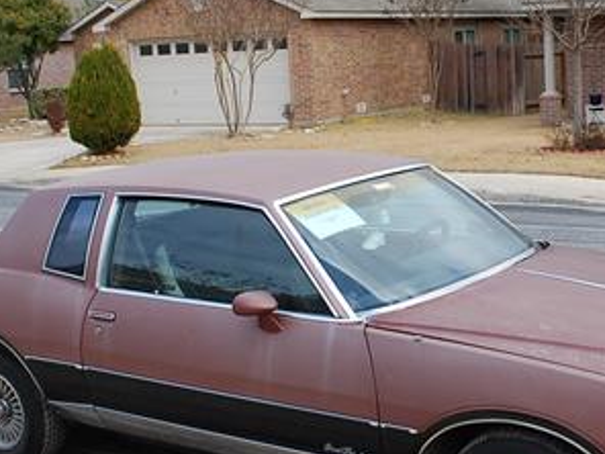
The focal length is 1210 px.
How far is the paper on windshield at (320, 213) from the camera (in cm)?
533.6
